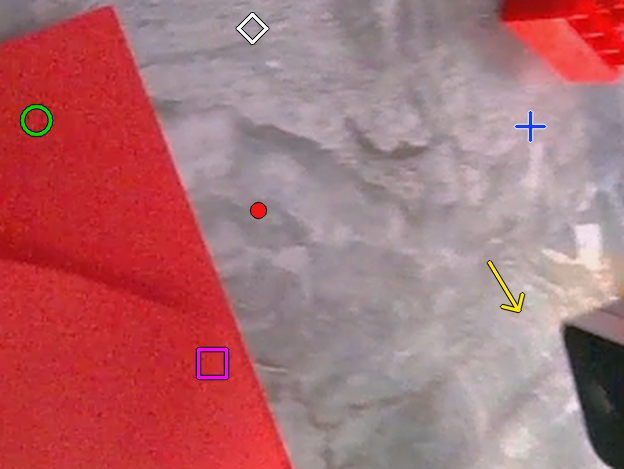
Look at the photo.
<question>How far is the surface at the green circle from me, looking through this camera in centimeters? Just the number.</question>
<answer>13.7</answer>
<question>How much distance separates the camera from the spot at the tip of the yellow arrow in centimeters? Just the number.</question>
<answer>30.8</answer>
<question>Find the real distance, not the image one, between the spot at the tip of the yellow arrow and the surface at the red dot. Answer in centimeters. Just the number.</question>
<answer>15.1</answer>
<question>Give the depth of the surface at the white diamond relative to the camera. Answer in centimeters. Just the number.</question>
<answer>18.1</answer>
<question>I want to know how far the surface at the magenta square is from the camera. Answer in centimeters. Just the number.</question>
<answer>16.8</answer>
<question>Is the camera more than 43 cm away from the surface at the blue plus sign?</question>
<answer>no</answer>
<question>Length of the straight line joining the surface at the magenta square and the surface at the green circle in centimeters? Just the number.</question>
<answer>6.1</answer>
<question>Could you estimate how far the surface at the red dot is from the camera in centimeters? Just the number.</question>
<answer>19.0</answer>
